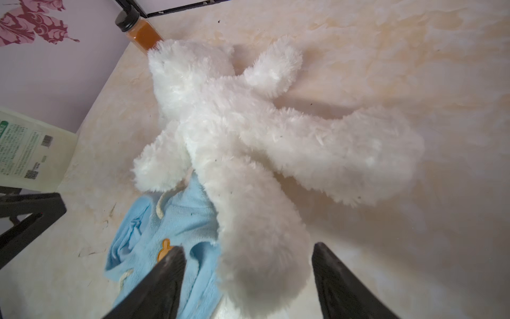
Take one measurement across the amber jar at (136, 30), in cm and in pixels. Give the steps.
Real span ≈ 4.3 cm
Opposite edges: (129, 38), (147, 21)
Span in pixels = √((147 - 129)² + (38 - 21)²) = 25 px
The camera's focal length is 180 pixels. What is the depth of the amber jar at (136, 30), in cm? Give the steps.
Distance from the camera = focal length · real span / span in pixels = 180 · 4.3 / 25 = 31.0 cm
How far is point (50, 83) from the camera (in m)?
0.455
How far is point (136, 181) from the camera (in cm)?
17.7
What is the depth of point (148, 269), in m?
0.220
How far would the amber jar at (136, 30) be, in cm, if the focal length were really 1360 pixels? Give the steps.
Distance from the camera = focal length · real span / span in pixels = 1360 · 4.3 / 25 = 233.9 cm
